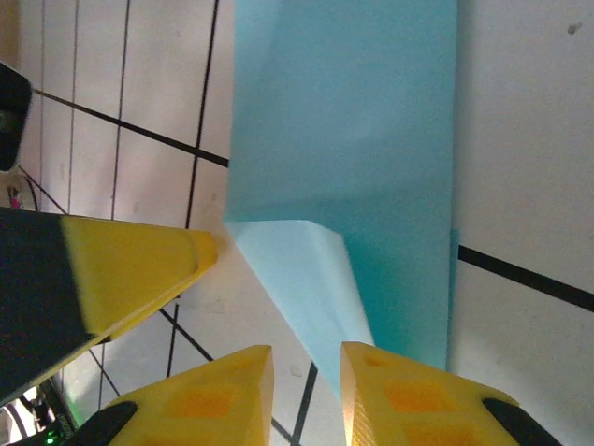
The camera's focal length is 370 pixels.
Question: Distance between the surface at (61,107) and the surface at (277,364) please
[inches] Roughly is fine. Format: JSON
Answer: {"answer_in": 13}

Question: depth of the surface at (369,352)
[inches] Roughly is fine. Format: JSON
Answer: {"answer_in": 3}

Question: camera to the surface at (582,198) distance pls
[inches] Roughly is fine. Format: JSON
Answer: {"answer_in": 3}

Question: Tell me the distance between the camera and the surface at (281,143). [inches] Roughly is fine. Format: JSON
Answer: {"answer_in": 6}

